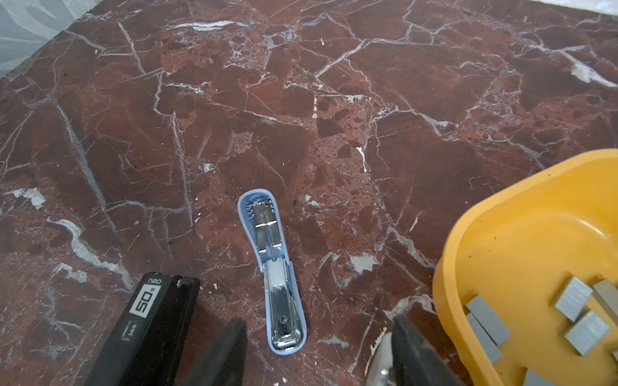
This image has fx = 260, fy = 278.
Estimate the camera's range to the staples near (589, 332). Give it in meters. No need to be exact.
Somewhere near 0.16 m.
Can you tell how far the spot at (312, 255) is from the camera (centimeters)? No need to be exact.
It's 21 cm away.
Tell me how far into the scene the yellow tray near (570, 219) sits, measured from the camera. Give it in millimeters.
Its depth is about 193 mm.
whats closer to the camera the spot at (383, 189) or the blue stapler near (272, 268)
The blue stapler near (272, 268), I think.
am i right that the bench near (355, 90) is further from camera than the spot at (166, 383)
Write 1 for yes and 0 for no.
1
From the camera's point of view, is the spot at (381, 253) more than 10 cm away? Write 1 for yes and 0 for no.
1
